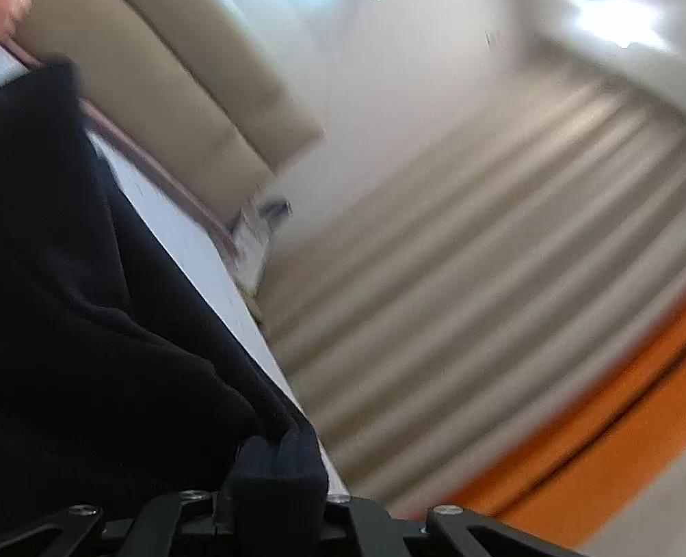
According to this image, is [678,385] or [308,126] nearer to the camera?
[678,385]

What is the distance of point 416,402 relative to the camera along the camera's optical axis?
1793 mm

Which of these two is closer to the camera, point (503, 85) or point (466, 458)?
point (466, 458)

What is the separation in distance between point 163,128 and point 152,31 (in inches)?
13.87

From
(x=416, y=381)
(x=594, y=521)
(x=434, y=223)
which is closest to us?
(x=594, y=521)

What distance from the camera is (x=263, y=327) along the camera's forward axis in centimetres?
228.2

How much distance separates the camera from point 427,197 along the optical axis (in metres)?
2.25

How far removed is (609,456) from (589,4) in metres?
1.81

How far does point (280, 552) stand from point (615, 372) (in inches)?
68.59

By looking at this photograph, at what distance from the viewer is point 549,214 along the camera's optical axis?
192.4 cm

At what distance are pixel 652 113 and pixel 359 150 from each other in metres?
1.40

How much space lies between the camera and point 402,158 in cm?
253.5

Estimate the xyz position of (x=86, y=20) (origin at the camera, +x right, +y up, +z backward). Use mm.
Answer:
(-731, 824, -1287)

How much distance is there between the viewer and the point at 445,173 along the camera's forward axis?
2.29m

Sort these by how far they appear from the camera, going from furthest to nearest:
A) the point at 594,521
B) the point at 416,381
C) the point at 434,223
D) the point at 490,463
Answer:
the point at 434,223 > the point at 416,381 > the point at 490,463 > the point at 594,521

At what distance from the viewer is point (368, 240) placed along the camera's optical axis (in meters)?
2.27

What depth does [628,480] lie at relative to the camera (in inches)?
52.63

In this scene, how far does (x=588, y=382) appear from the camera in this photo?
1557mm

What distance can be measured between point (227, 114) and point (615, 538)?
6.390ft

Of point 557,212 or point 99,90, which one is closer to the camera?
point 99,90

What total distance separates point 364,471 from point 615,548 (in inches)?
36.38

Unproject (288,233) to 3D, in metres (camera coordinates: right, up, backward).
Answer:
(-0.266, 0.224, -2.532)

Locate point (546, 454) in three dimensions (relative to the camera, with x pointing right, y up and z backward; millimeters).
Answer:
(662, -528, -1482)
